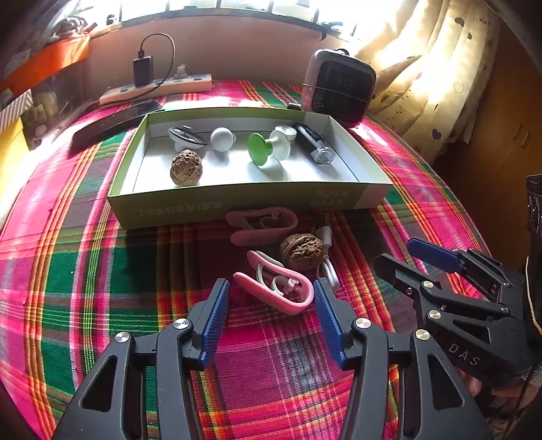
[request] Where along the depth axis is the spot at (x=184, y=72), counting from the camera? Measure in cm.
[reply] about 33.1 cm
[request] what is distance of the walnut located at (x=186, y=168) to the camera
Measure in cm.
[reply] about 15.2 cm
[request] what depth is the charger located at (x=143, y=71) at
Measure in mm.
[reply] about 273 mm
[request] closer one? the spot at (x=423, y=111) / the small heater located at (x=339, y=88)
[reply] the small heater located at (x=339, y=88)
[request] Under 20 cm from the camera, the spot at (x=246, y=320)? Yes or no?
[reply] yes
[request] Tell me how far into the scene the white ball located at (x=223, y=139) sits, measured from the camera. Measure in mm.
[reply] about 196 mm
